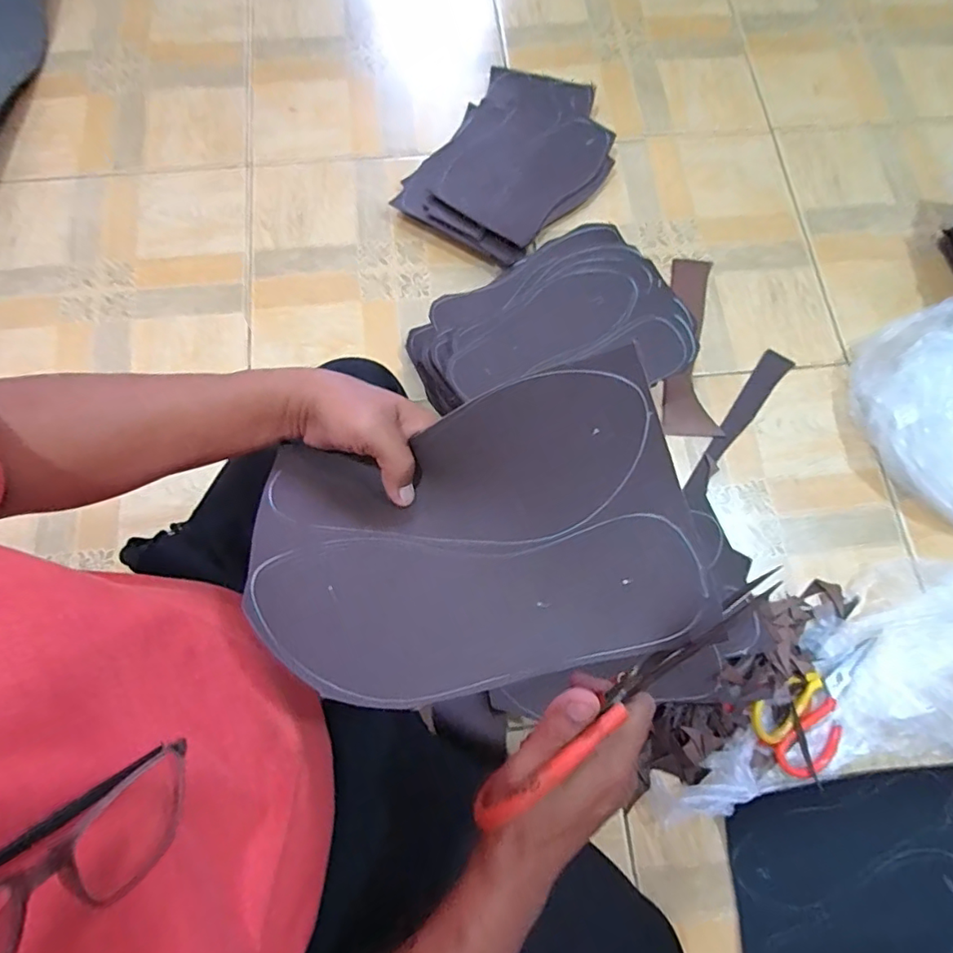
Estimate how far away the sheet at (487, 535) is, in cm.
32.6
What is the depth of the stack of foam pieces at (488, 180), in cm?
77.8
